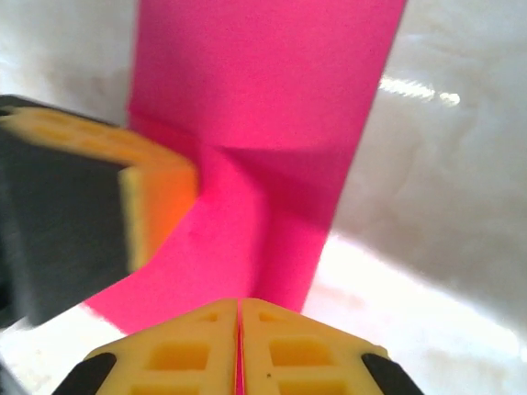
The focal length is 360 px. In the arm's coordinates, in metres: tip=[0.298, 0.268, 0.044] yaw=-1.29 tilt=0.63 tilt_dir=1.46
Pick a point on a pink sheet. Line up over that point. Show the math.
Pink sheet: at (263, 48)
Where the gripper would land: (297, 264)
Gap right in the image ≈ -0.013 m
Gap up in the image ≈ 0.069 m
Image right, in the arm's axes = (cos(yaw), sin(yaw)) = (cos(-1.29), sin(-1.29)) = (0.277, -0.961)
Image up, in the arm's axes = (-sin(yaw), cos(yaw)) = (0.961, 0.277)
Move = gap right × image right + gap up × image up = -0.013 × (0.277, -0.961) + 0.069 × (0.961, 0.277) = (0.063, 0.032) m
Goal = tip + move = (0.298, 0.268) + (0.063, 0.032) = (0.361, 0.300) m
Length of the move = √(0.063² + 0.032²) = 0.071 m
Lined up already (within 0.02 m)? 0.071 ≥ 0.02, so no
